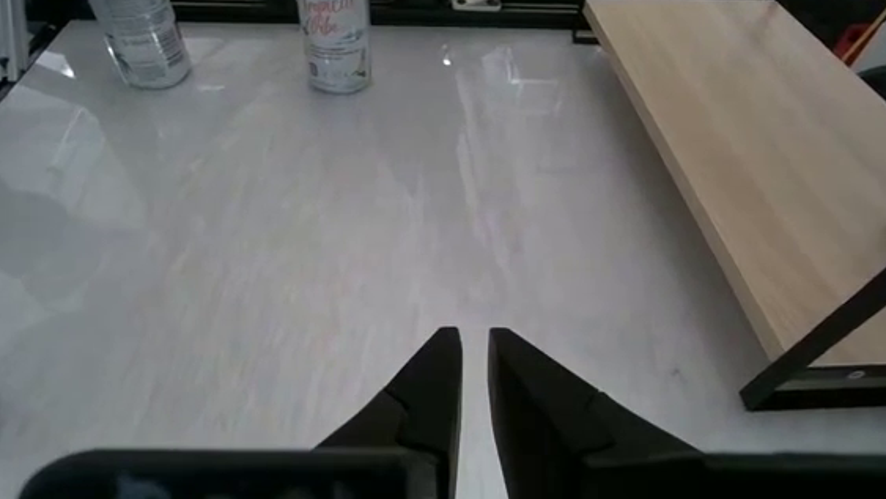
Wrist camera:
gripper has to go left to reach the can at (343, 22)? Yes.
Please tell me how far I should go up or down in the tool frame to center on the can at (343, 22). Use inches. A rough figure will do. up by 4
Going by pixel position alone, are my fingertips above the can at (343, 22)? No.
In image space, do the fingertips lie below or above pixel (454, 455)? Above.
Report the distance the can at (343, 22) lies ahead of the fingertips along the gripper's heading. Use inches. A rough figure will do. 13
